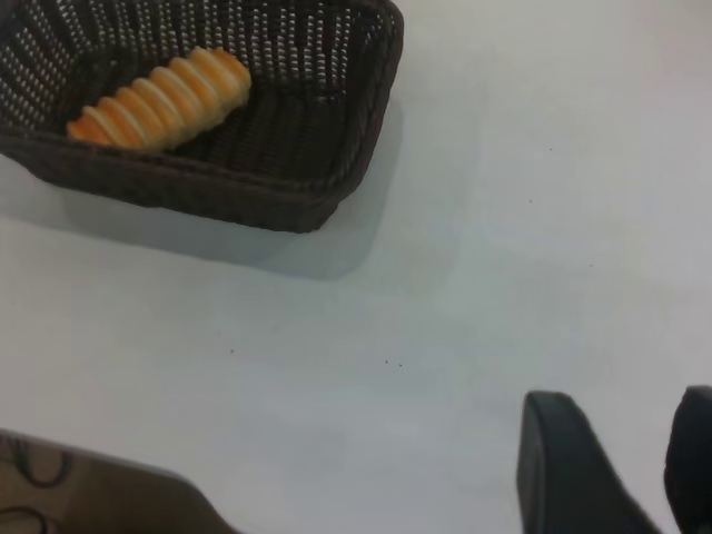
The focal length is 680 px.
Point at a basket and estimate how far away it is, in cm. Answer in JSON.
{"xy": [372, 100], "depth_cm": 45.9}
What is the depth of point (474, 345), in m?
0.467
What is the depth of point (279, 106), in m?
0.566
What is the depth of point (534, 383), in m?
0.453
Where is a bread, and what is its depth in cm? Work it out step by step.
Position in the image: (161, 98)
Edge pixels: (144, 78), (180, 144)
Size in pixels = √((180 − 144)² + (144 − 78)²) = 75 px
True size ≈ 5.3 cm
Depth = focal length × true size / size in pixels = 680 × 5.3 / 75 = 48.1 cm
